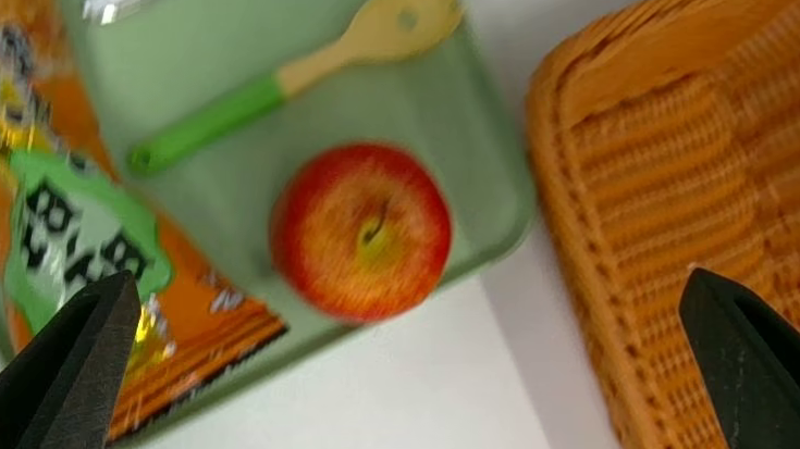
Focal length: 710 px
**Question:** Working up from the photo's lower edge, would the green handle at (250,99) be met later than the apple at (362,219)? Answer in JSON.
**Answer:** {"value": "yes"}

**Question:** If the green handle at (250,99) were dragged vertically to the bottom of the photo, would the bottom-left quarter contain it? Answer in JSON.
**Answer:** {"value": "yes"}

**Question:** Compared with the apple at (362,219), does the green handle at (250,99) have more room between it and the photo's bottom edge? Answer in JSON.
**Answer:** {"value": "yes"}

